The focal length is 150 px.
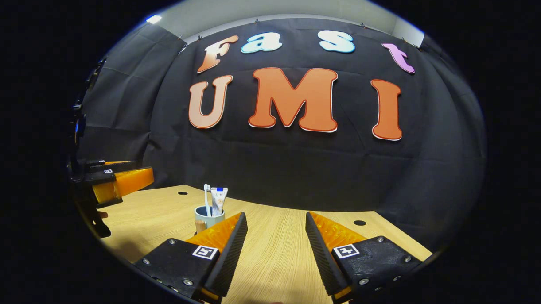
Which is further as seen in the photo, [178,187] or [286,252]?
[178,187]

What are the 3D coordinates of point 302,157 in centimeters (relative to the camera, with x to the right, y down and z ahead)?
(12.4, 2.5, 54.4)

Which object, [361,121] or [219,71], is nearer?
[361,121]

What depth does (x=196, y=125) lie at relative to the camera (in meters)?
0.675

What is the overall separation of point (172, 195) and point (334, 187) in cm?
77.9

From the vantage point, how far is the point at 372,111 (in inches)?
17.40

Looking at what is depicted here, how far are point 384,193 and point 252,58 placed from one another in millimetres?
952

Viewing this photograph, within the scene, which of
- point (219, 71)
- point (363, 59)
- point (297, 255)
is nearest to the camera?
point (297, 255)

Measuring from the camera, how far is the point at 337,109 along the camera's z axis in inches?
19.07

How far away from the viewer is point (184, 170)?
2.350 ft

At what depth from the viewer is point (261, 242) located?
13.23 inches

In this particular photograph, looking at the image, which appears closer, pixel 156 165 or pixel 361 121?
pixel 361 121

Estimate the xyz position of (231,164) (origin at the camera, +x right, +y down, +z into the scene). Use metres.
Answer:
(-0.178, 0.066, 0.629)

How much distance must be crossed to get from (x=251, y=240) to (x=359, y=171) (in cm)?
48.4

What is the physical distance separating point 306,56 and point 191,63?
0.746 meters

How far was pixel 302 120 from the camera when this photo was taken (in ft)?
1.724

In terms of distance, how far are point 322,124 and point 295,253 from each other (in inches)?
19.70

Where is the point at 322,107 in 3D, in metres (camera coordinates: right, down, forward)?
(0.199, -0.197, 0.499)

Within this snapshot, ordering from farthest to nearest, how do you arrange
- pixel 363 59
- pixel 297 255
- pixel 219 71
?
pixel 219 71 > pixel 363 59 > pixel 297 255

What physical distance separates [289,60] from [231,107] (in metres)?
0.365

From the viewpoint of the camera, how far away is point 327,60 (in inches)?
18.41

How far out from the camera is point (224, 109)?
62.4 centimetres

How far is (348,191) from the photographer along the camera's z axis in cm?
50.7
